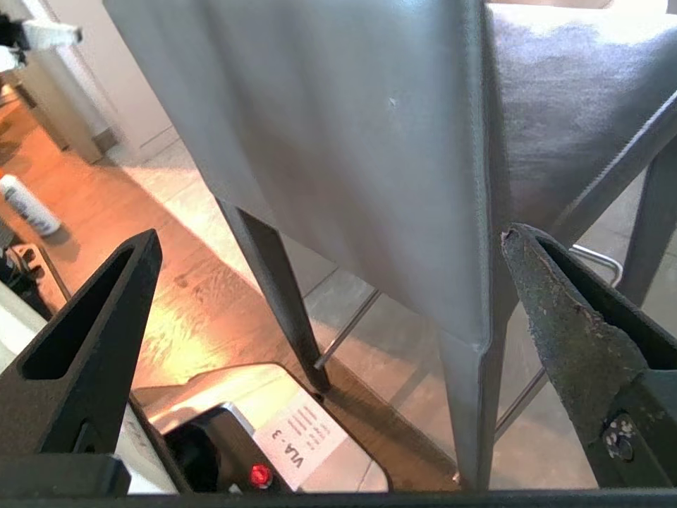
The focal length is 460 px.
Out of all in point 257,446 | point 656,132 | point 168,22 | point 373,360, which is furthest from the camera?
point 373,360

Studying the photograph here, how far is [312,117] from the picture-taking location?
258 mm

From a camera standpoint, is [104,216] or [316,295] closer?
[316,295]

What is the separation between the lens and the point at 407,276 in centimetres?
30.9

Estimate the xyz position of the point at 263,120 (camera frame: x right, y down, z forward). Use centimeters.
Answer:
(-5.1, -9.0, 30.4)

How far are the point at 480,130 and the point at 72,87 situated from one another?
6.177ft

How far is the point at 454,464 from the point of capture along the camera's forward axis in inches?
29.70

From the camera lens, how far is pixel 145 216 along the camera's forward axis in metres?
1.401

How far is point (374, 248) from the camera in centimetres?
31.4

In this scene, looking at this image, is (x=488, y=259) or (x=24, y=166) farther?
(x=24, y=166)

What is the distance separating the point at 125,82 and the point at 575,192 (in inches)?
61.56

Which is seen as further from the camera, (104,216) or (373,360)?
(104,216)

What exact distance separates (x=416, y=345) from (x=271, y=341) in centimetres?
31.1

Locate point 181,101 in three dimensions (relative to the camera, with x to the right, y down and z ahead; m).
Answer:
(-0.138, -0.134, 0.389)

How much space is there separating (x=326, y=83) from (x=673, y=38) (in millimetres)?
399

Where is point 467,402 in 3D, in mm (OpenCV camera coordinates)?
(111, 129, 399)

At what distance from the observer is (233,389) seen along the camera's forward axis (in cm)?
69.4

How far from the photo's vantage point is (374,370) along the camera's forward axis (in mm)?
891

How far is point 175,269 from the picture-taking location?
121.1 cm

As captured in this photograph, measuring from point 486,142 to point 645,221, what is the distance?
21.84 inches

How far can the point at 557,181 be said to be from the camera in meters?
0.378

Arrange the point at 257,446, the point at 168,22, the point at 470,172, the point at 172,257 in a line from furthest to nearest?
the point at 172,257
the point at 257,446
the point at 168,22
the point at 470,172

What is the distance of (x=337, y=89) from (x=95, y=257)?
136.8cm
